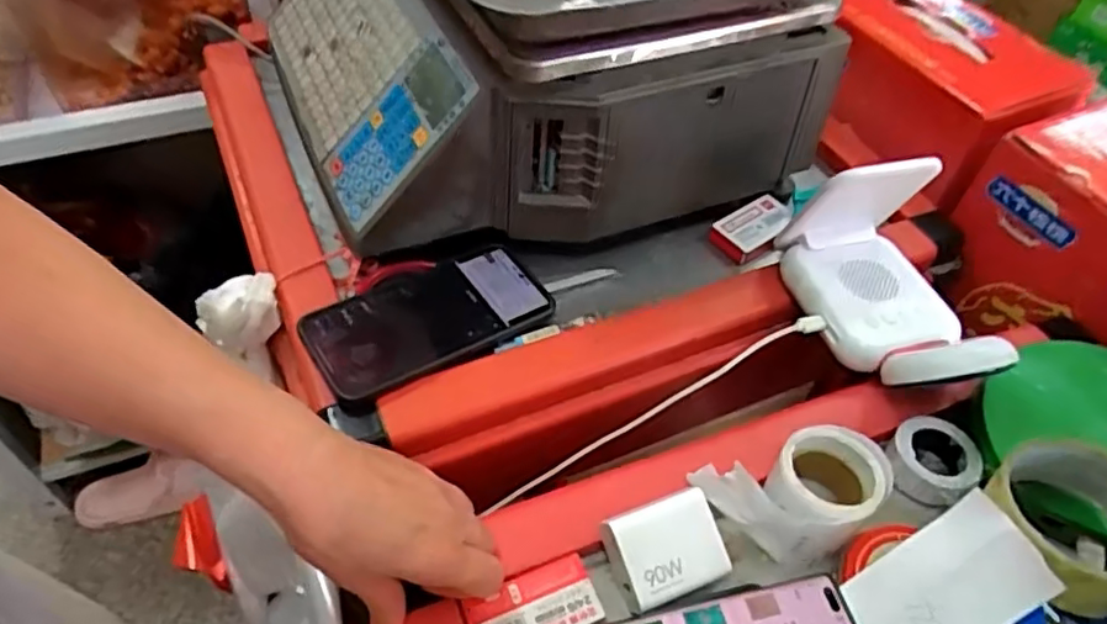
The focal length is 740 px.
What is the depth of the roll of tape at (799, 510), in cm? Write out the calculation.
Edges: (725, 517), (886, 456)
Actual span across the view ≈ 9.8 cm
Span in the image = √((886 - 725)² + (517 - 456)²) = 172 px
Depth = focal length · actual span / span in the image = 740 · 9.8 / 172 = 42.2 cm
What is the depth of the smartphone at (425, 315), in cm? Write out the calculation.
Edges: (317, 369), (531, 274)
Actual span across the view ≈ 15.6 cm
Span in the image = √((531 - 317)² + (369 - 274)²) = 234 px
Depth = focal length · actual span / span in the image = 740 · 15.6 / 234 = 49.3 cm
